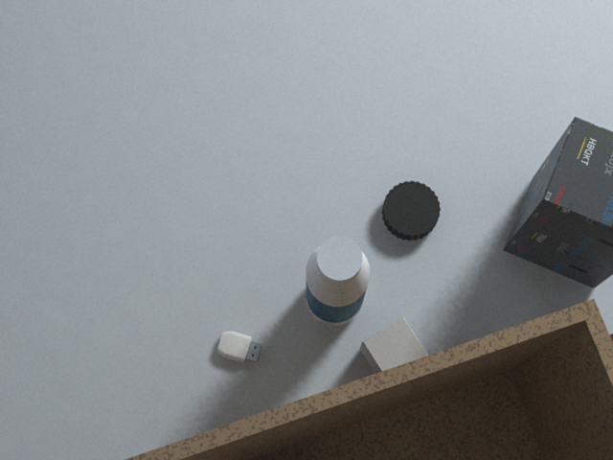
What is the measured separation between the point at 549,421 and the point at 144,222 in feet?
1.13

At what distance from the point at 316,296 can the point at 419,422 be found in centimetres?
13.8

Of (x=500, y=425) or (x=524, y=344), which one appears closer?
(x=524, y=344)

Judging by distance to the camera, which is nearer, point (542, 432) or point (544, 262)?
point (542, 432)

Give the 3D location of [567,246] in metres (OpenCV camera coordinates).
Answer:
(0.188, 0.012, 0.720)

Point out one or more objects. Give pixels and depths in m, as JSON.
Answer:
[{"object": "cube", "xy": [392, 347], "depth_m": 0.733}, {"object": "bottle", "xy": [336, 281], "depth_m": 0.653}]

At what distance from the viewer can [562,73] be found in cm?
83.0

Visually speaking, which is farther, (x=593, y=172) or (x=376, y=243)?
(x=376, y=243)

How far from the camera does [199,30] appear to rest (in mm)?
841

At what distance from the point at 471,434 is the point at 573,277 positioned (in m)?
0.15

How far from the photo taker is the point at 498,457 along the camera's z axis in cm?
74.4

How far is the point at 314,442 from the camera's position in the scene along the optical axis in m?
0.75

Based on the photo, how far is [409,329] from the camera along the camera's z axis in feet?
2.42

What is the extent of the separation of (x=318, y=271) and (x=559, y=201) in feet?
0.55

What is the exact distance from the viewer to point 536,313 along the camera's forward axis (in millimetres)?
777

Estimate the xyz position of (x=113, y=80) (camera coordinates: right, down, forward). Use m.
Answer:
(-0.160, -0.125, 0.829)

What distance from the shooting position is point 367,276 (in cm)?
68.7

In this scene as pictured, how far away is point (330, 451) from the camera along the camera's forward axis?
2.443 ft
